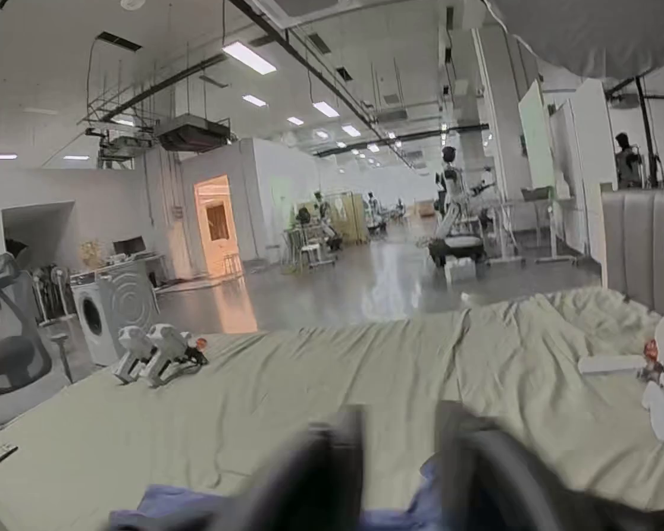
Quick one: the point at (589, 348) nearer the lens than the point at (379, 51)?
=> yes
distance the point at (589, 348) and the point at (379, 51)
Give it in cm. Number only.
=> 833
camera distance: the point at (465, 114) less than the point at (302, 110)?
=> yes
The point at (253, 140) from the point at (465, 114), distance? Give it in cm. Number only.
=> 474
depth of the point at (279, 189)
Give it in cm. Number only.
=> 783
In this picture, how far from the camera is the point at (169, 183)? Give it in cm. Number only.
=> 748
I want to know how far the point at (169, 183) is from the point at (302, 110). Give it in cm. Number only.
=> 365
